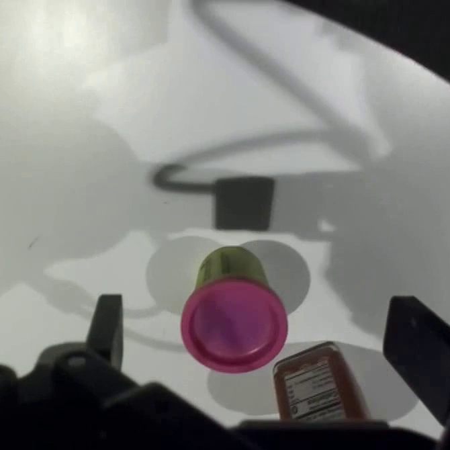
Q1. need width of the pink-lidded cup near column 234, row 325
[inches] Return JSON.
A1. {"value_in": 2.0}

